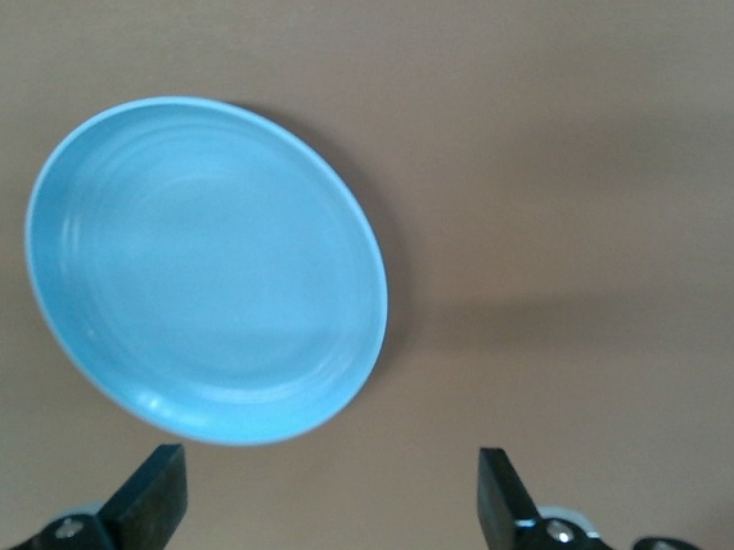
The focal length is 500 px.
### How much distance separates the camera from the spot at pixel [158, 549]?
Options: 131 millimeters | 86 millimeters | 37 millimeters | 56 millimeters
131 millimeters

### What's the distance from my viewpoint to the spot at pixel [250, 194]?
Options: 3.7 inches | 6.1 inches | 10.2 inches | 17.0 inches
10.2 inches

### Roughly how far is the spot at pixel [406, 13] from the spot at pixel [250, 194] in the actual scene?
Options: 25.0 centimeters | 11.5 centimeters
11.5 centimeters

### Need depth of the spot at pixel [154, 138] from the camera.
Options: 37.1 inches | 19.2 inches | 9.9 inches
9.9 inches

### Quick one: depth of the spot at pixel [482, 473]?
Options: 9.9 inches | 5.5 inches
5.5 inches

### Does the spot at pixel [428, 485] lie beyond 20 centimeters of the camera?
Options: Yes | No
Yes

